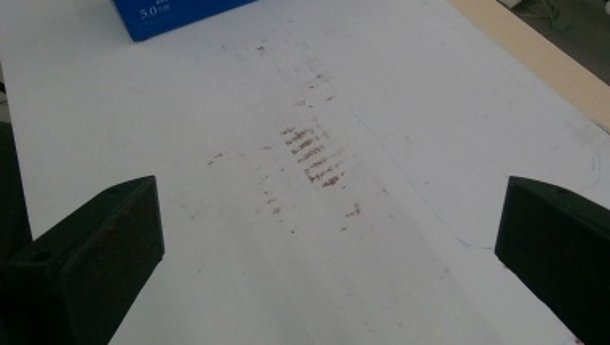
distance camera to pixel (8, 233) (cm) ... 42
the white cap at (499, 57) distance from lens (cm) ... white cap not visible
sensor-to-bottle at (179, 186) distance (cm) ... no bottle in view
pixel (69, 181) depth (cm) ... 30
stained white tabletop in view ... yes
